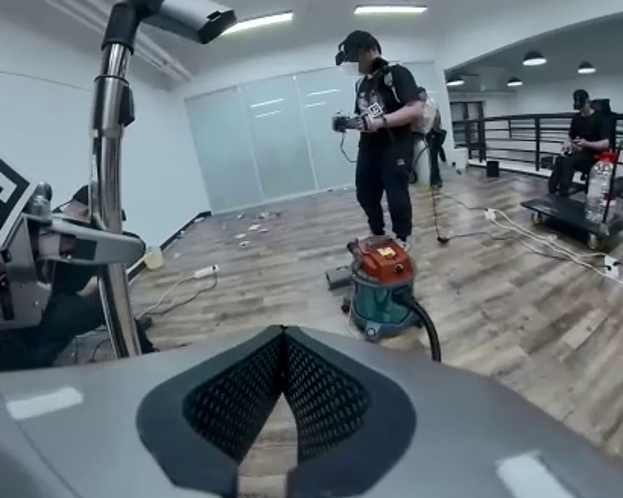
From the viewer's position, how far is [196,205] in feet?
12.785

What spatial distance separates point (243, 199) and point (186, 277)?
8.708 feet

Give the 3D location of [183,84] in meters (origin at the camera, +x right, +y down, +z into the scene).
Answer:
(-2.396, -3.070, 3.243)

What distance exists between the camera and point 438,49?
142.34 inches

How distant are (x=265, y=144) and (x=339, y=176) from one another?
1.623m

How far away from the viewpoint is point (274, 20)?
2.272m

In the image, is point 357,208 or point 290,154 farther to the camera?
point 290,154

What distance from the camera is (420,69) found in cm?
381.9

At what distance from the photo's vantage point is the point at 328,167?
439.3 cm

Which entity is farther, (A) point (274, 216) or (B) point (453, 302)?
(A) point (274, 216)

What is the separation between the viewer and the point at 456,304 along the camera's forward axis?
48.70 inches

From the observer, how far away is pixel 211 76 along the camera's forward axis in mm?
3298

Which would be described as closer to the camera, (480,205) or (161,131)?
(480,205)

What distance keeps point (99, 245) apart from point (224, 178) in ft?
14.606

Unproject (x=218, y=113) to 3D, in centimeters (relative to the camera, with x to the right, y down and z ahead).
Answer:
(-173.4, -253.0, 361.1)

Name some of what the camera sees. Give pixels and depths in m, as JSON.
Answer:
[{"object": "vacuum cleaner", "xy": [383, 286], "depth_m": 0.992}, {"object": "wand", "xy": [114, 214], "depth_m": 0.193}]

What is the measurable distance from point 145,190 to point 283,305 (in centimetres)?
243.9

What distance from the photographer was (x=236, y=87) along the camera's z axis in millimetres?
3468
